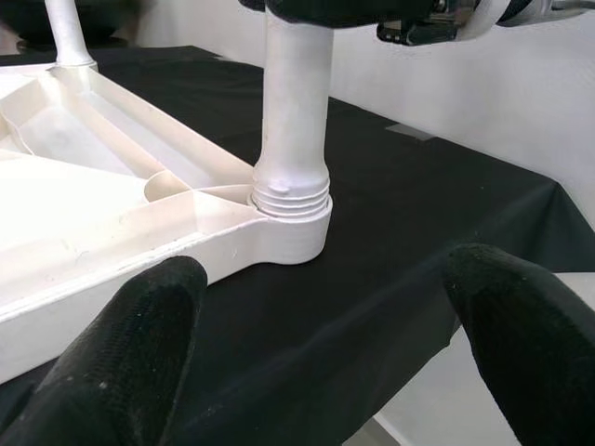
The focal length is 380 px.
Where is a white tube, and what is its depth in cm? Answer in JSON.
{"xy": [290, 171], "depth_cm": 24.3}
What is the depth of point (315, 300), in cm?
23.6
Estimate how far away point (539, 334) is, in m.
0.068
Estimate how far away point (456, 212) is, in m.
0.359
